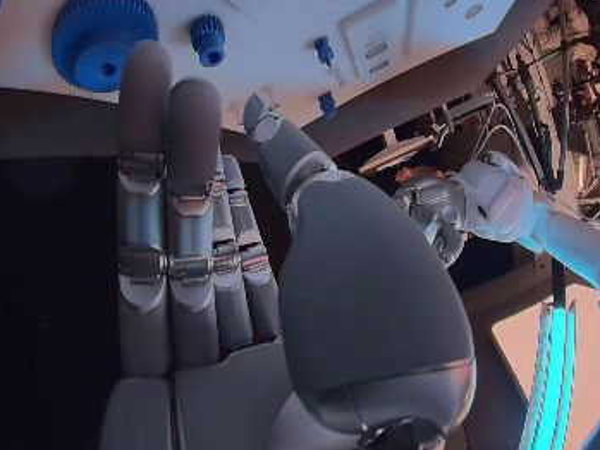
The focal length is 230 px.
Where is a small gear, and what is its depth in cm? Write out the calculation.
Pixel: (208, 40)
Endpoints: (207, 14), (207, 66)
Apparent span = 66 − 14 = 52 px
Physical span ≈ 2.6 cm
Distance from the camera = focal length × physical span ÷ apparent span = 230 × 2.6 ÷ 52 = 11.5 cm
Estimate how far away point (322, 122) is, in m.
0.380
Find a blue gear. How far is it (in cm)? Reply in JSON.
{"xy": [104, 36], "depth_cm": 7.4}
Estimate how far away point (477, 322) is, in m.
1.969
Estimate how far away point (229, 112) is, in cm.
22.5
